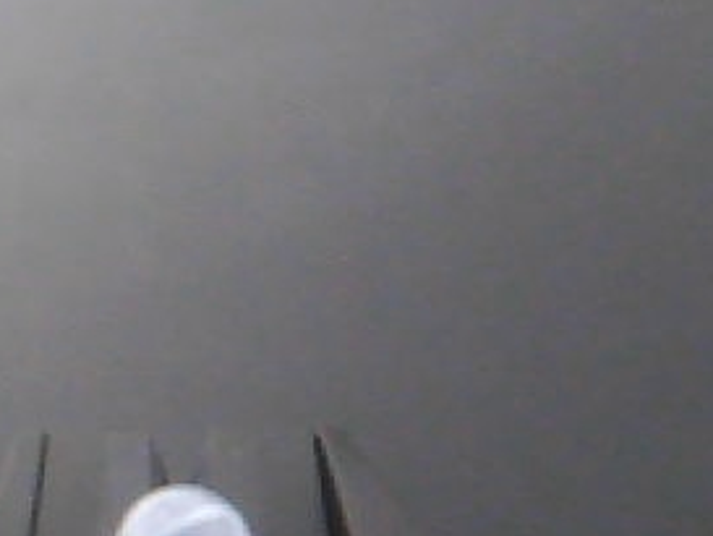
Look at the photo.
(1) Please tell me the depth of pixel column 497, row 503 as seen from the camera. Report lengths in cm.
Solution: approx. 25 centimeters
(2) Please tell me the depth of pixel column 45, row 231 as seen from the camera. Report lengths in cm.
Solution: approx. 37 centimeters
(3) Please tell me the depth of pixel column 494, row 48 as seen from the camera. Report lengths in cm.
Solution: approx. 33 centimeters
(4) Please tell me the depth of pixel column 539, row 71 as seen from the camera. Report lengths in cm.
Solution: approx. 32 centimeters
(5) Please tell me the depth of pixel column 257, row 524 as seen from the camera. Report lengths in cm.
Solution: approx. 10 centimeters
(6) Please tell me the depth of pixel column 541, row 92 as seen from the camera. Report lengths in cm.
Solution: approx. 31 centimeters
